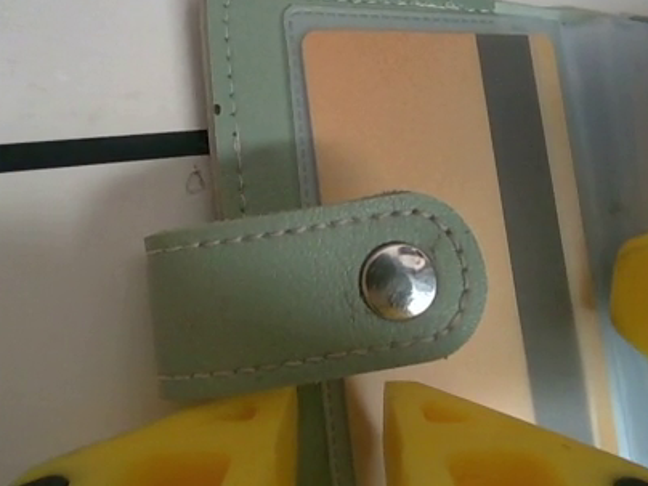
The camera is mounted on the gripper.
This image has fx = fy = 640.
Query: Does the end effector need a leftward or rightward shift to align with the peach credit card at (451, 117)? Use a full sentence.
Result: Measured against the claw, the peach credit card at (451, 117) lies right.
Query: In the wrist-mounted camera's frame, is an up or a down shift needed to point at the peach credit card at (451, 117)? Use a full sentence.
Result: To face the peach credit card at (451, 117) head-on, the arm should shift in its camera frame up.
Query: I need the approach-axis distance from the fingertips to the peach credit card at (451, 117). Use a full sentence.
Result: In the pointing direction, the distance still to close between the jaws and the peach credit card at (451, 117) is 0.039 m.
